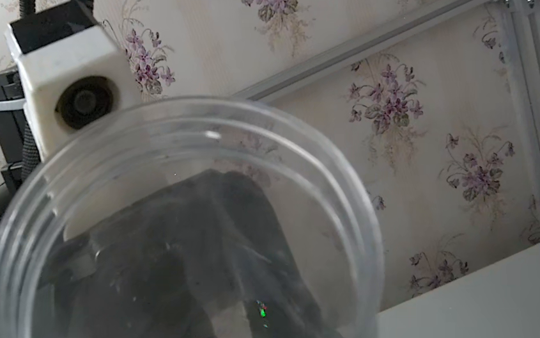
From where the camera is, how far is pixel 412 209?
2.650 ft

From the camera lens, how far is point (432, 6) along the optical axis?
26.62 inches

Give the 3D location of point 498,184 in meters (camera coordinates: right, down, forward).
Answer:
(0.353, 0.018, 0.833)

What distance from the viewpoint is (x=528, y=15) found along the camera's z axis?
71.9 cm

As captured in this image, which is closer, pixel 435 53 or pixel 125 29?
pixel 125 29

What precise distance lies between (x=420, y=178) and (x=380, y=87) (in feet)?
0.539

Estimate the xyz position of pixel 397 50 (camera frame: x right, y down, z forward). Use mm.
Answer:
(181, -169, 714)

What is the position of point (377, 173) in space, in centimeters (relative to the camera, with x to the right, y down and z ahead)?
(16.0, 0.4, 77.1)

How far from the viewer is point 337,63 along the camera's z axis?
0.663 metres

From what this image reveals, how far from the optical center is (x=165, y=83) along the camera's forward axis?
625mm

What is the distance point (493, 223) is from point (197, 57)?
1.855 ft

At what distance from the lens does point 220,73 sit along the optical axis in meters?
0.644

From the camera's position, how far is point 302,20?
2.149ft

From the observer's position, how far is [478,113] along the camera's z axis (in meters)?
0.783

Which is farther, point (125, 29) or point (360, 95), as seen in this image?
point (360, 95)

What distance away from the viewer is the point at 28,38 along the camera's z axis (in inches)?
5.02

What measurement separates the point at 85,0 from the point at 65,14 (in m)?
0.027

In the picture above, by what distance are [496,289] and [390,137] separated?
0.828 ft

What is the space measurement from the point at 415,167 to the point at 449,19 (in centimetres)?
21.7

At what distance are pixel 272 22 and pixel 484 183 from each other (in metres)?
0.437
